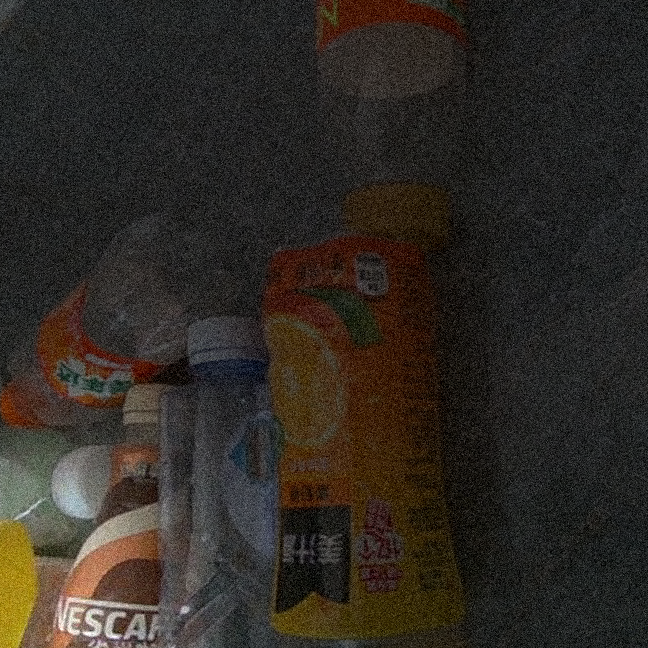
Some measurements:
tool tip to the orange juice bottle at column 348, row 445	101 mm.
